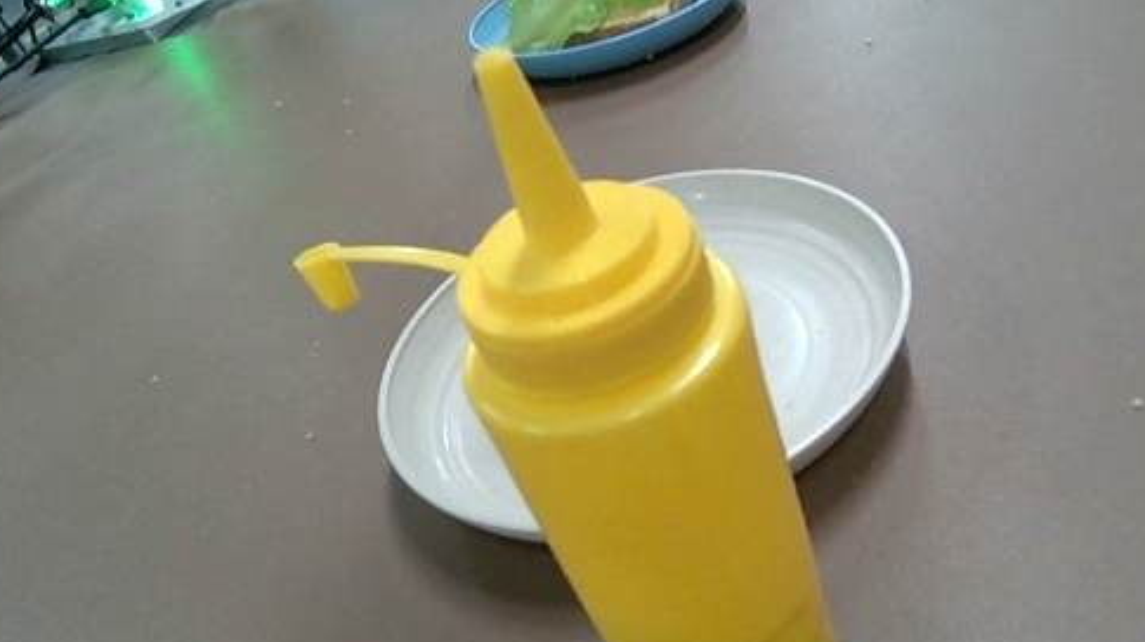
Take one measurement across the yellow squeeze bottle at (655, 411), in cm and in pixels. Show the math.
Actual span ≈ 4.5 cm
Opposite edges: (530, 508), (753, 337)
Span in the image = √((753 − 530)² + (508 − 337)²) = 281 px
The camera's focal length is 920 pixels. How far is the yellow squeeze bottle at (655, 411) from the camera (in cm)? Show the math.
Depth = focal length × actual span / span in the image = 920 × 4.5 / 281 = 14.7 cm
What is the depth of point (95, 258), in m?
0.569
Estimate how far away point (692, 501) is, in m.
0.142
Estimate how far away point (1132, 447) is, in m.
0.268
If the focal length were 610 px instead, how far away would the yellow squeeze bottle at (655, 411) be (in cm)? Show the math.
Depth = focal length × actual span / span in the image = 610 × 4.5 / 281 = 9.8 cm
